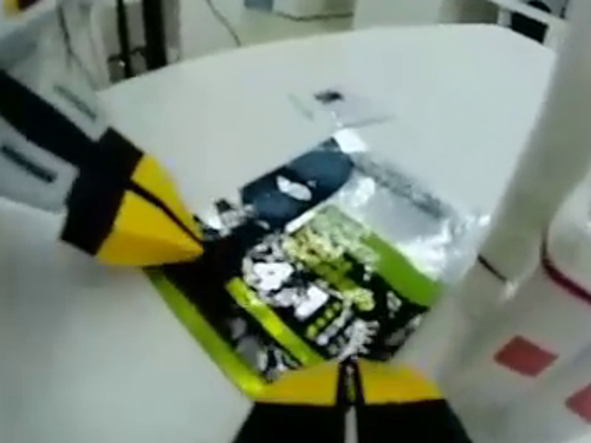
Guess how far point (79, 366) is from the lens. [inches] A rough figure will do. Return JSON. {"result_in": 5}
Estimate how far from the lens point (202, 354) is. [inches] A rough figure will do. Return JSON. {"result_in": 5}
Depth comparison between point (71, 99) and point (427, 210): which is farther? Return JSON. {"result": "point (427, 210)"}
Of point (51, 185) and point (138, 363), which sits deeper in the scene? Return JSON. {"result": "point (138, 363)"}
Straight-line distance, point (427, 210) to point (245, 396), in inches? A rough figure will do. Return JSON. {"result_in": 6}
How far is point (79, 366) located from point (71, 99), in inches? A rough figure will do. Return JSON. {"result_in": 5}
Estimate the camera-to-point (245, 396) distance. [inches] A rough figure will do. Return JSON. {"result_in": 5}
